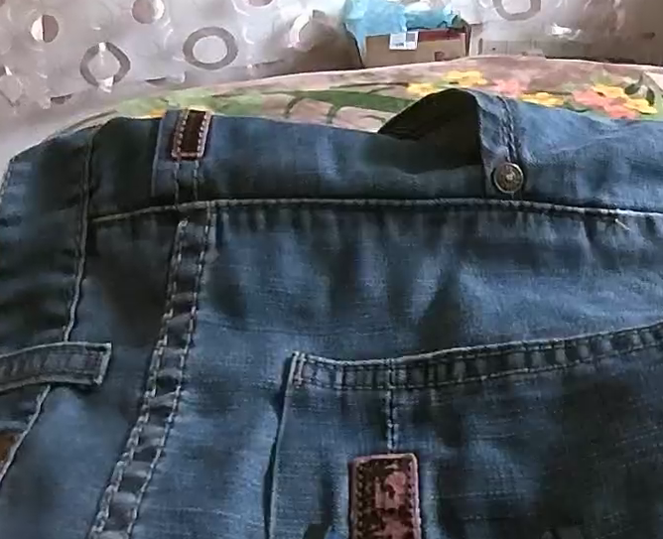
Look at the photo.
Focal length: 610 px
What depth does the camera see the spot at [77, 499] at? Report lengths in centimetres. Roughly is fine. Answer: 13 centimetres
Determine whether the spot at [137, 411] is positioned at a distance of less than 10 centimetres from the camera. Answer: no
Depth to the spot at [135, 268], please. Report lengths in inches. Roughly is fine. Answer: 7 inches
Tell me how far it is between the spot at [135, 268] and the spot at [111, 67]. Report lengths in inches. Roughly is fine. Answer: 70 inches
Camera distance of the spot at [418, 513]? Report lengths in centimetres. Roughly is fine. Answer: 12 centimetres
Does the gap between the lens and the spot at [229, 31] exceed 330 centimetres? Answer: no
